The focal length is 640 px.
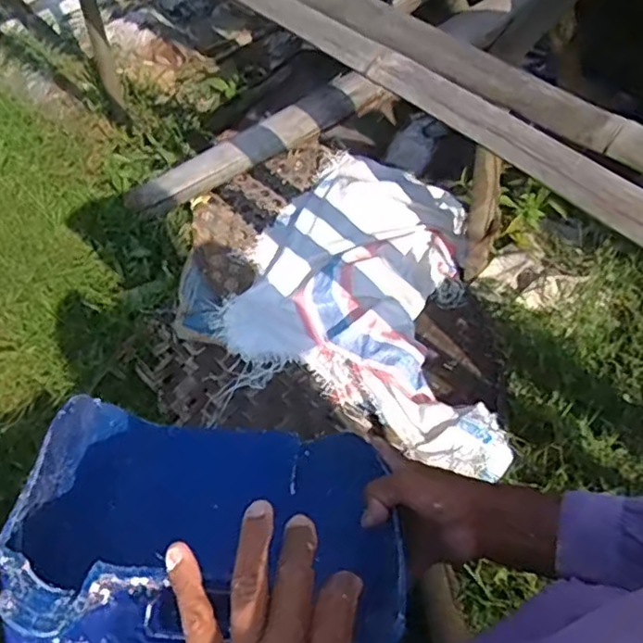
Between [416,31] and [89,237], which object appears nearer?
[416,31]

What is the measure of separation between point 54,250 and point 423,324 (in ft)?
2.900

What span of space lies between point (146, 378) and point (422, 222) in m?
0.673

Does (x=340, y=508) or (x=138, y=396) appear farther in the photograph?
(x=138, y=396)

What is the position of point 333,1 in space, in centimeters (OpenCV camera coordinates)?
(1.4, -38.0, 76.4)

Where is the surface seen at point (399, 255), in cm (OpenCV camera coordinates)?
(16.3, -13.8, 134.4)

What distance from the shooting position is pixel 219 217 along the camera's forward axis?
4.886 feet

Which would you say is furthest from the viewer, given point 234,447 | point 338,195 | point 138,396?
point 338,195

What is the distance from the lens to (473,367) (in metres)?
1.303

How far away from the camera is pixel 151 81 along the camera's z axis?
1885mm

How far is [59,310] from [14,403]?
229 millimetres

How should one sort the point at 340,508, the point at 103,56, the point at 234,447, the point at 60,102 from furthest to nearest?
the point at 60,102 → the point at 103,56 → the point at 234,447 → the point at 340,508

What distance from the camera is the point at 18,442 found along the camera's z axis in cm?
133.9

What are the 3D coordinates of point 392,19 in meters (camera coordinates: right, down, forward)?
(0.079, -0.335, 0.717)

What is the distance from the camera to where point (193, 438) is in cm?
71.0

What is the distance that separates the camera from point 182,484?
2.188ft

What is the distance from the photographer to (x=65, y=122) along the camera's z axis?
5.840ft

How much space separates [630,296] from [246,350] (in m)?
0.800

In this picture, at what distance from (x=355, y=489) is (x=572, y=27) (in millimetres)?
799

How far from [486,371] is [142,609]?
99.8cm

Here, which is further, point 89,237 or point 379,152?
point 379,152

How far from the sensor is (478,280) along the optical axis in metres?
1.376

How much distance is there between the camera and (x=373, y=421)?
1.272m
